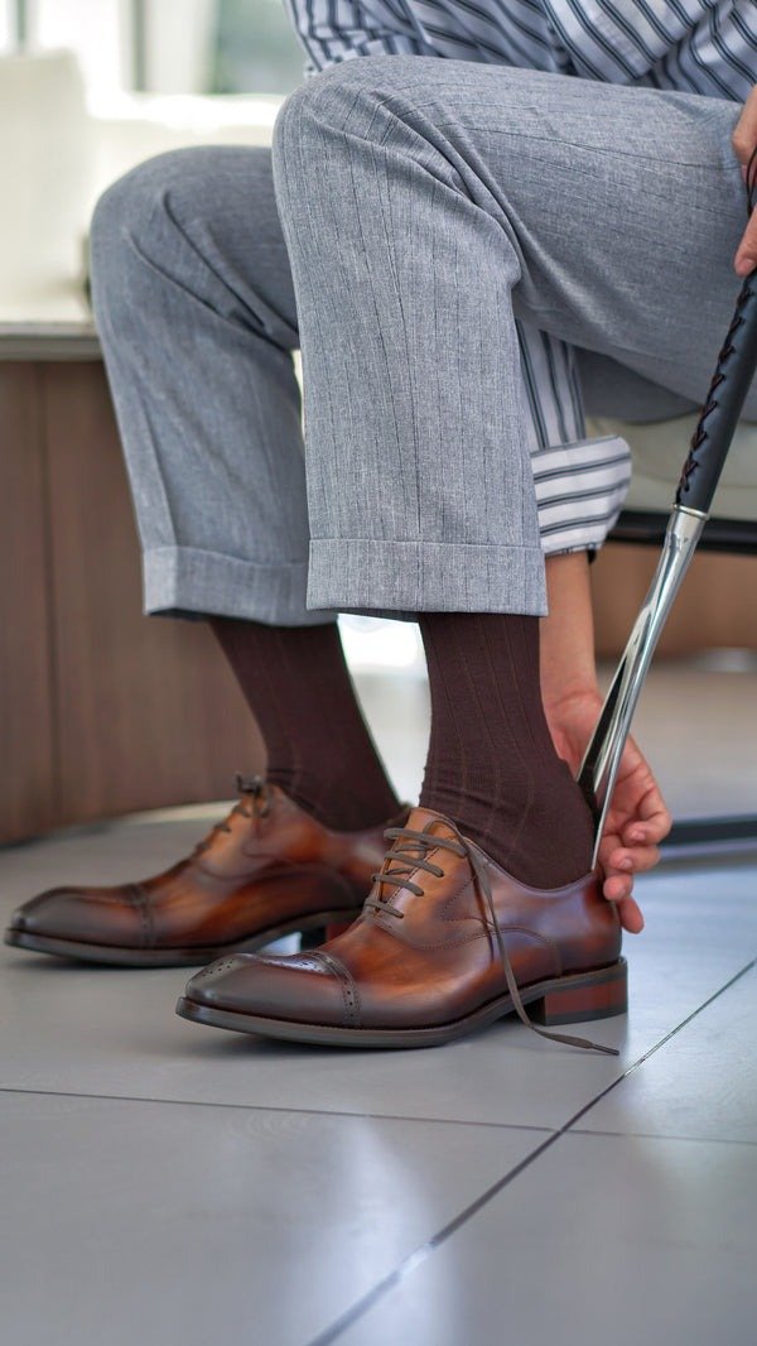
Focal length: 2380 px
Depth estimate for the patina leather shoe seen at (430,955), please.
around 1.53 m
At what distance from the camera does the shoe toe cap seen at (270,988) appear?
around 1.48 m
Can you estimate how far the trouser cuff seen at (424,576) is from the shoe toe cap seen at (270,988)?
around 0.28 m
